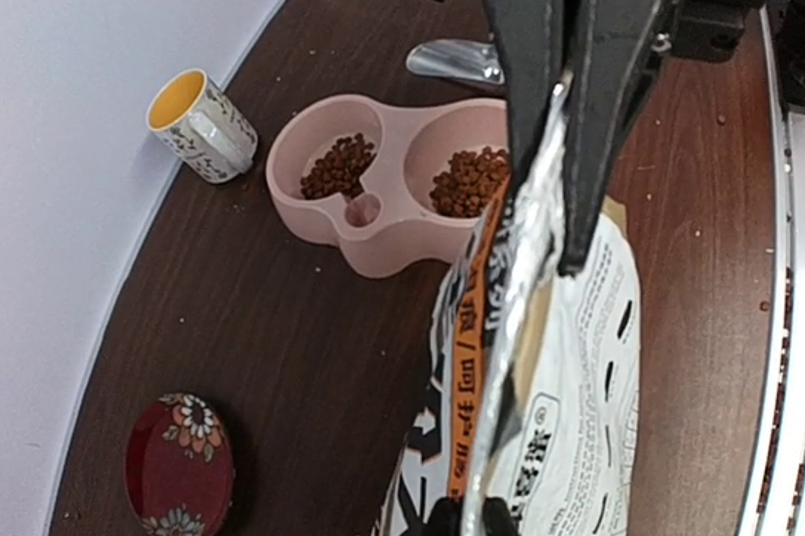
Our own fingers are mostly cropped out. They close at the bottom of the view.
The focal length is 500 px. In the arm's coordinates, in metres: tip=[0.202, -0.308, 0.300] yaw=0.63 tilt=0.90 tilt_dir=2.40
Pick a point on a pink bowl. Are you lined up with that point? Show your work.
Pink bowl: at (389, 228)
Where the gripper would land if lowered straight down: (470, 520)
Offset right in the picture ~ -0.125 m
Offset up in the picture ~ 0.211 m
Picture right, in the arm's axes = (cos(yaw), sin(yaw)) = (cos(0.63), sin(0.63)) = (0.808, 0.589)
Picture up, in the arm's axes = (-sin(yaw), cos(yaw)) = (-0.589, 0.808)
Move = offset right * picture right + offset up * picture up = -0.125 * (0.808, 0.589) + 0.211 * (-0.589, 0.808) = (-0.225, 0.097) m
New position = tip + move = (0.202, -0.308) + (-0.225, 0.097) = (-0.023, -0.211) m
Length of the move = sqrt((-0.225)**2 + 0.097**2) = 0.245 m
Lined up (within 0.02 m)? 0.245 >= 0.02, so no
